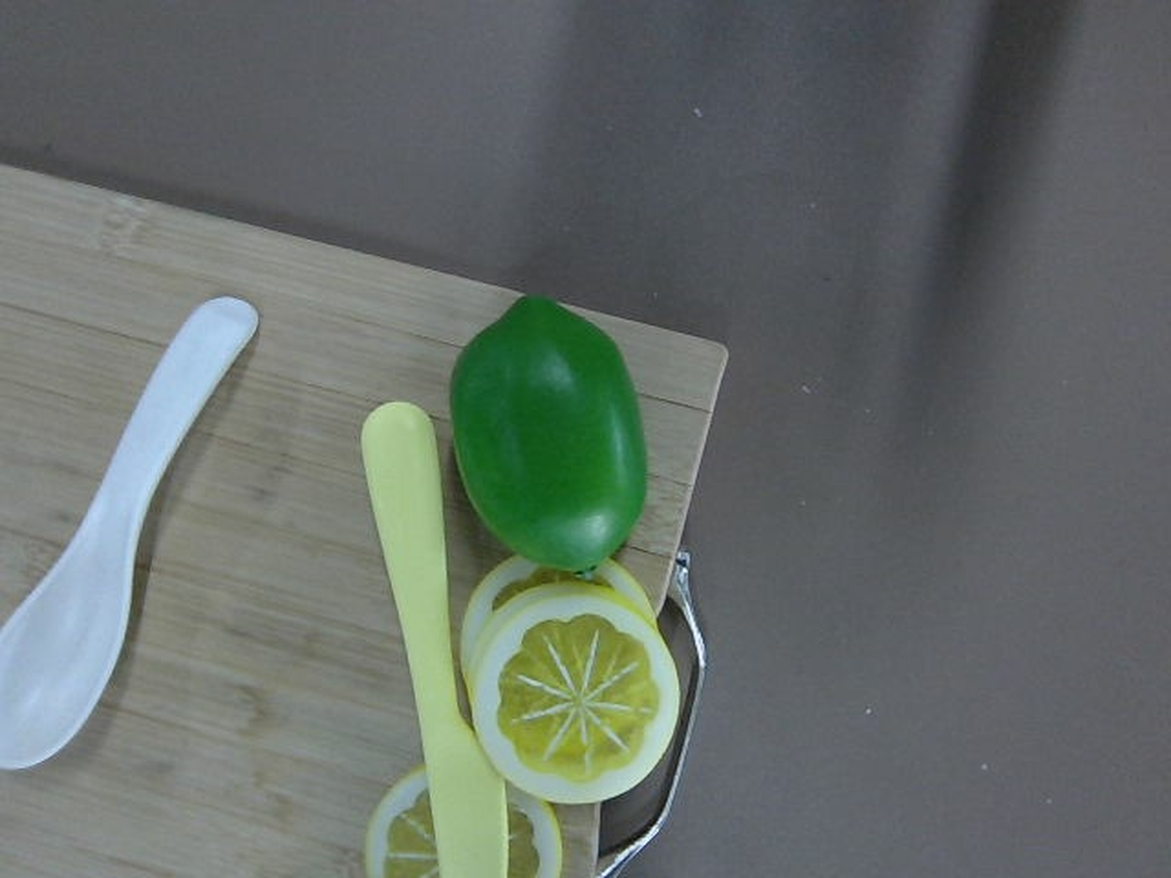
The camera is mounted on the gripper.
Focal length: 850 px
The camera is 256 millimeters above the work surface.
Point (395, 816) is 18 millimeters above the work surface.
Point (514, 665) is 30 millimeters above the work surface.
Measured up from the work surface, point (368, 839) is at 16 millimeters.
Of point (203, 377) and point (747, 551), point (203, 377) is higher.
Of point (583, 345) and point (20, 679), point (583, 345) is higher.
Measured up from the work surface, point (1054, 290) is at 0 millimeters.
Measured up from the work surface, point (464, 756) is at 23 millimeters.
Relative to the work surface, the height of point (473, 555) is 15 millimeters.
